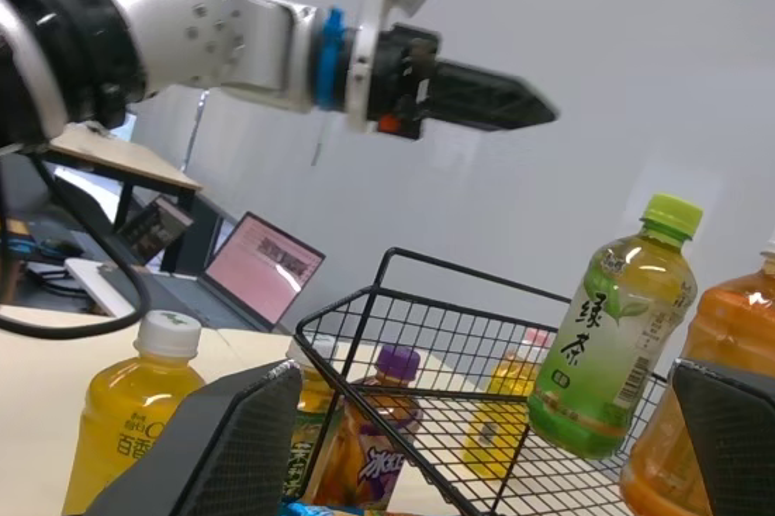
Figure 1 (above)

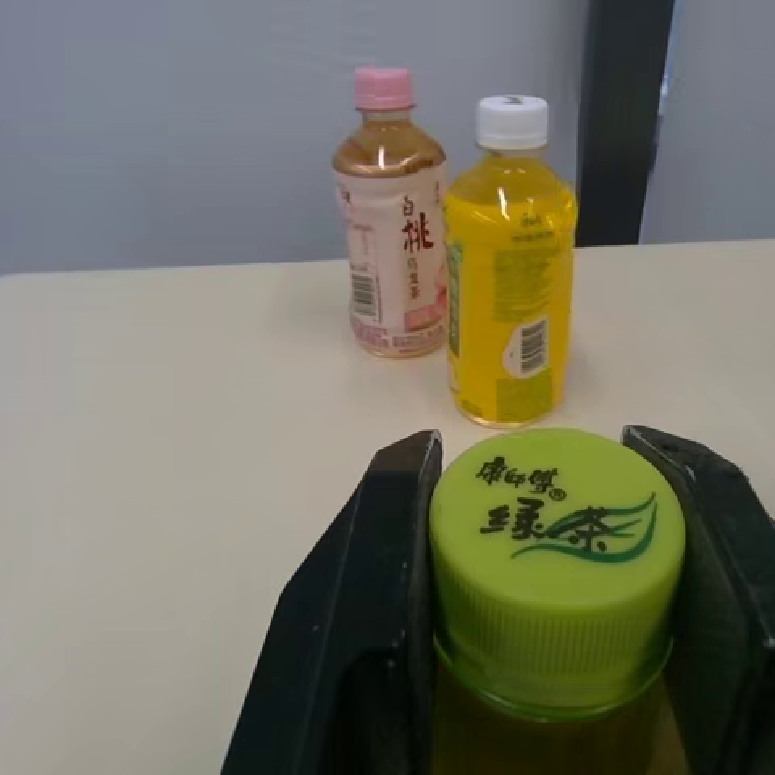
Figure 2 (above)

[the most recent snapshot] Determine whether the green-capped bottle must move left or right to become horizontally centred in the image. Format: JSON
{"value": "left"}
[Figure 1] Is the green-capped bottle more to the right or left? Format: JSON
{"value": "right"}
